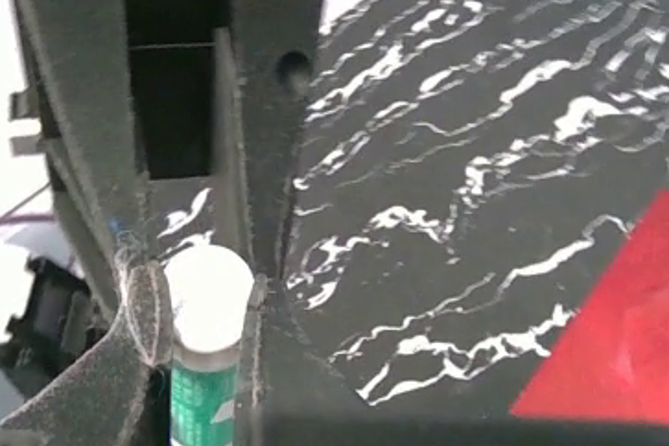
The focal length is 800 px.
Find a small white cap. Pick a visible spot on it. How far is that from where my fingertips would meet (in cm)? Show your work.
Where the fingertips would meet: pixel (218, 291), depth: about 14.9 cm
Small white cap: pixel (209, 271), depth: about 13.7 cm
Ahead = object depth - fingertip depth = 13.7 - 14.9 = -1.2 cm
Right of the fingertips: about -0.1 cm
Down from the fingertips: about -0.5 cm
Straight-line distance = sqrt(ahead^2 + right^2 + down^2) = sqrt((-1.2)^2 + (-0.1)^2 + (-0.5)^2) = 1.3 cm
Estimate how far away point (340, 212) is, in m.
0.62
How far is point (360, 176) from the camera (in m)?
0.63
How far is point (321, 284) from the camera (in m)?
0.59
